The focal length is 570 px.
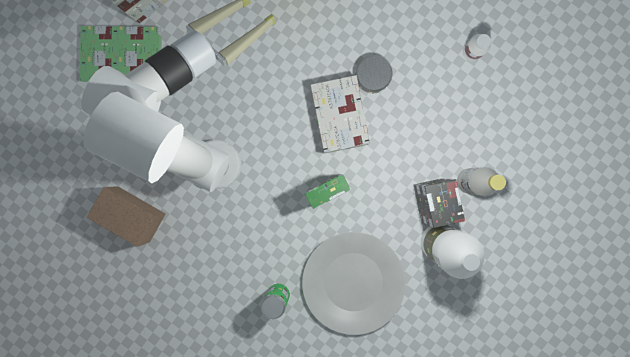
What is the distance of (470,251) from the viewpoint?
106.1 cm

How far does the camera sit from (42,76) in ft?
4.50

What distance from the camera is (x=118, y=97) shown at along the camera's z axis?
0.73 meters

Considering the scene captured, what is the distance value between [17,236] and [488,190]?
3.600 ft

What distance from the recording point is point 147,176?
2.385ft

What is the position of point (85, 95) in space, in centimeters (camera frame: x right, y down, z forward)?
(-36.6, -13.2, 91.1)

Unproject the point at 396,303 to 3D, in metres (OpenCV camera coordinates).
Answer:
(0.189, 0.290, 1.331)

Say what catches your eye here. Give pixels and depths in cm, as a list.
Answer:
- bottle (477, 47): 124.8 cm
- box (439, 202): 117.3 cm
- can (275, 301): 122.2 cm
- plate (354, 283): 134.7 cm

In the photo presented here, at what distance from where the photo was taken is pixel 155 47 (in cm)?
135.0

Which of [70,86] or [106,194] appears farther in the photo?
[70,86]

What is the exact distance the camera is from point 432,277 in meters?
1.34

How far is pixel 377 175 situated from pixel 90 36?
756mm

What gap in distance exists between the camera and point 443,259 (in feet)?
3.62

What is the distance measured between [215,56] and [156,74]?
108 mm

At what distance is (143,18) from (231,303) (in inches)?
27.86

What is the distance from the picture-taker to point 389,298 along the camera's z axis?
133.7 centimetres

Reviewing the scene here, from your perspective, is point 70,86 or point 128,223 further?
point 70,86
